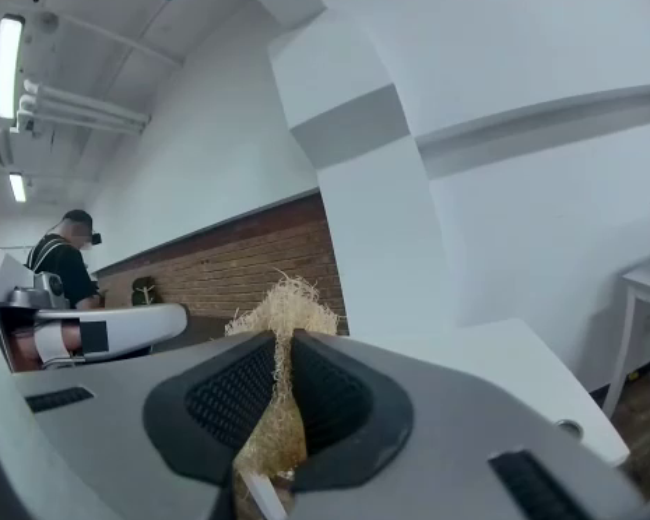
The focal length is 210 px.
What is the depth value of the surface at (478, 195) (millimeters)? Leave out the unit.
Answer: 783
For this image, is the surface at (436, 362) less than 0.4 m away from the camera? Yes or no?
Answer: No.
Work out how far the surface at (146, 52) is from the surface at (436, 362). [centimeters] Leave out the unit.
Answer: 269.3
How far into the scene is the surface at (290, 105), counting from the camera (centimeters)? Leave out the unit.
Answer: 66.8
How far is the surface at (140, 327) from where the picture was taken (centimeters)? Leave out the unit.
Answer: 10.1
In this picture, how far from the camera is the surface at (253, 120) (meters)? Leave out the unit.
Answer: 0.962
